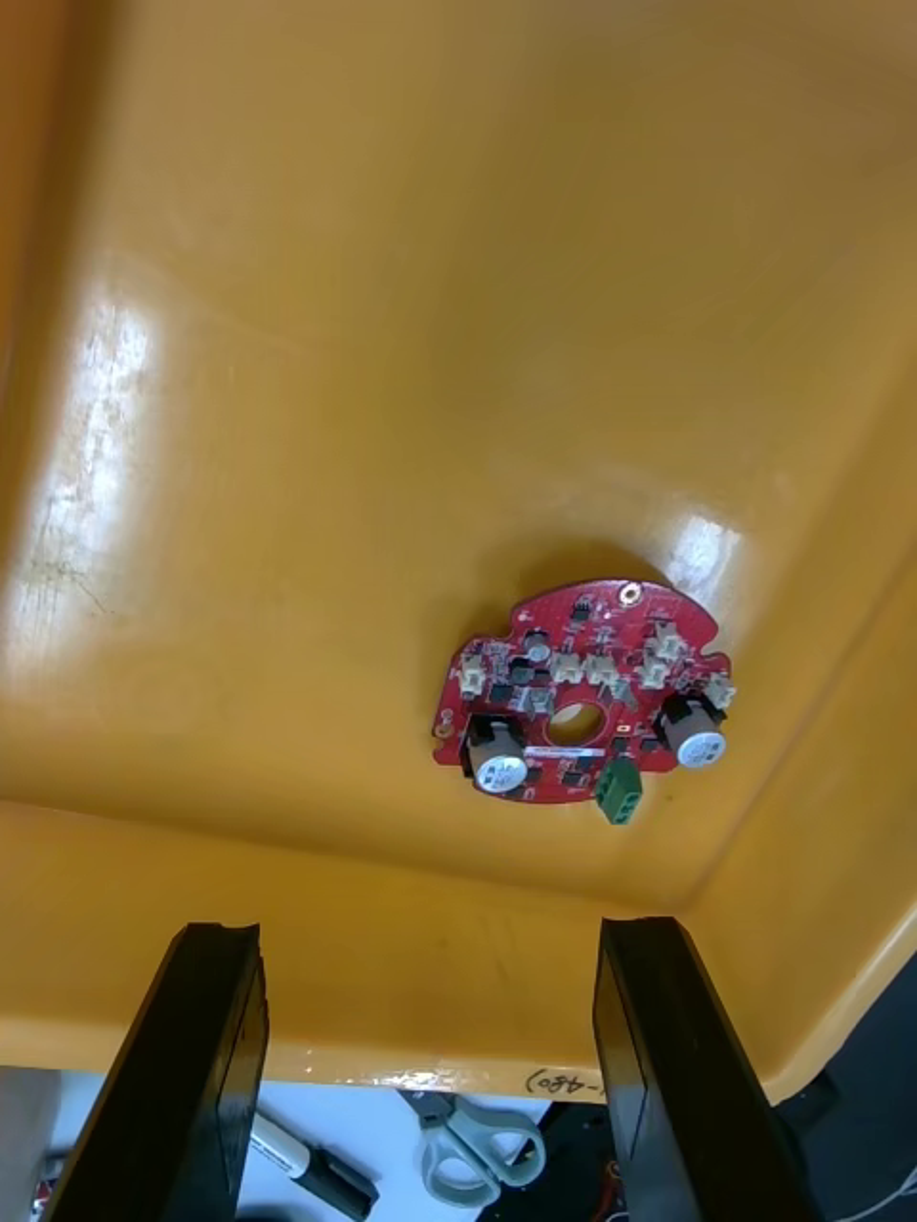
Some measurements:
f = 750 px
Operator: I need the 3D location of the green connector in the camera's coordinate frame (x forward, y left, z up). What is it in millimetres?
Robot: (243, -58, -63)
